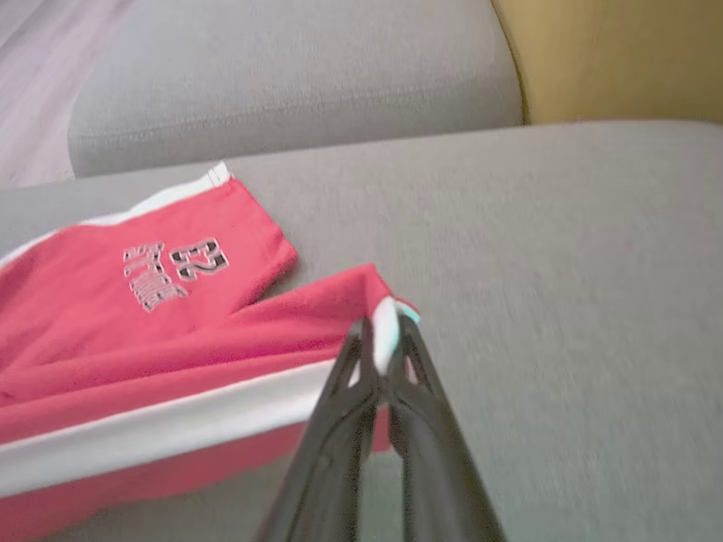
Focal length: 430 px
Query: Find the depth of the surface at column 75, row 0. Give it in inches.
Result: 70.4 in
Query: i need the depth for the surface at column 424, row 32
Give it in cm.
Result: 50.6 cm
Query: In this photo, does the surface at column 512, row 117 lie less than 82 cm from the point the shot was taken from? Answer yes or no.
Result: Yes
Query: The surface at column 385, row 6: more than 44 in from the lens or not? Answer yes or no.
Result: No
